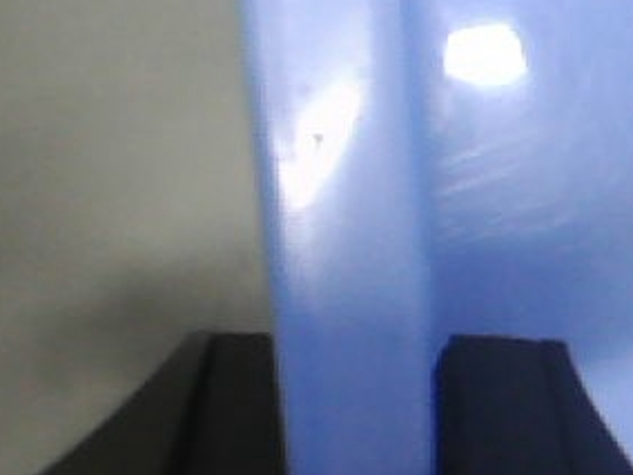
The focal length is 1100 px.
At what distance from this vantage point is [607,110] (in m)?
0.127

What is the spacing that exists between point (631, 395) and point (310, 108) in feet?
0.226

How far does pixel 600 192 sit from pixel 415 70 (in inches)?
1.03

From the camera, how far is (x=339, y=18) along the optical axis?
8.7cm

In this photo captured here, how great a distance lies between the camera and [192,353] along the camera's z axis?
4.24 inches

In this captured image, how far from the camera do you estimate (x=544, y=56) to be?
126 millimetres

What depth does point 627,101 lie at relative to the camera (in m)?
0.126

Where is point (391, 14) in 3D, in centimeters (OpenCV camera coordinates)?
(0.6, -1.8, 8.8)

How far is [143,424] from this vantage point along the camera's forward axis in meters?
0.095

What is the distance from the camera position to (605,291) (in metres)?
0.132

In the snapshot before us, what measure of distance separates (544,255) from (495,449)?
44 mm

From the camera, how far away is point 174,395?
0.327 ft

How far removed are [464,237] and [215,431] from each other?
0.160 ft

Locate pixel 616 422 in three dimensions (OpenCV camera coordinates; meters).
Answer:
(0.039, 0.024, 0.145)

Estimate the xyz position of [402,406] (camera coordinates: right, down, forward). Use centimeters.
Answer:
(0.7, 1.4, 9.3)

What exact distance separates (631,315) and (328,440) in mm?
54

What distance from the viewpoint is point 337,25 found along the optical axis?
86mm
